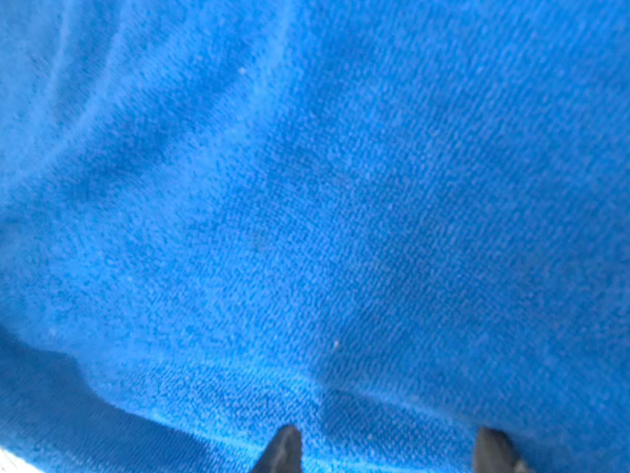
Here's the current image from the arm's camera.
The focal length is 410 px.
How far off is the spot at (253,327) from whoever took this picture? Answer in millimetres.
Approximately 111 millimetres.
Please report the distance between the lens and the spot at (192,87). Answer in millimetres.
Approximately 100 millimetres.
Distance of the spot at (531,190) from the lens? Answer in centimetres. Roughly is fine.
Approximately 7 centimetres.
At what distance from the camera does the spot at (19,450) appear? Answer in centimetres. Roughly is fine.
Approximately 15 centimetres.
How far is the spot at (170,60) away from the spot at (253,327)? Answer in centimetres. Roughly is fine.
Approximately 6 centimetres.
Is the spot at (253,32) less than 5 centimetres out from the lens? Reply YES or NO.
NO.
